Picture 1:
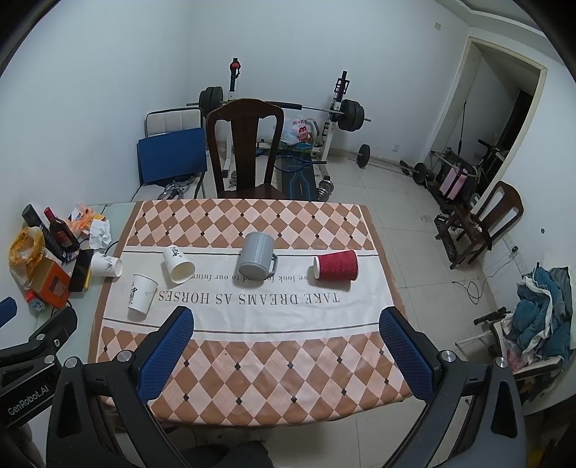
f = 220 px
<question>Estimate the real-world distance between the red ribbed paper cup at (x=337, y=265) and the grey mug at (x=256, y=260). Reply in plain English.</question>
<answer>Around 7.9 inches, point to point.</answer>
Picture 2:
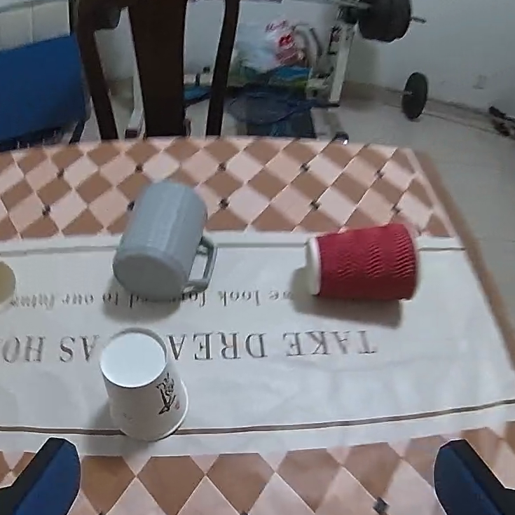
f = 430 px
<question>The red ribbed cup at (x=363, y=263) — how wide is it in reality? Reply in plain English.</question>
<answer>Roughly 2.9 inches.</answer>
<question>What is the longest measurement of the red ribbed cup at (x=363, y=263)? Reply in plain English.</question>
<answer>4.4 inches end to end.</answer>
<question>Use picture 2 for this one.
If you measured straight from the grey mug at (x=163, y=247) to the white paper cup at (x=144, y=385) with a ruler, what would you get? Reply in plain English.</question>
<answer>5.7 inches or so.</answer>
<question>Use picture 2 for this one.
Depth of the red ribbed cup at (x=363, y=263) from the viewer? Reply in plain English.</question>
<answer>16.1 inches from the camera.</answer>
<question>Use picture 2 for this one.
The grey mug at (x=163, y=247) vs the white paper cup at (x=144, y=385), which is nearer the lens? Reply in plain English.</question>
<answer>The white paper cup, I think.</answer>
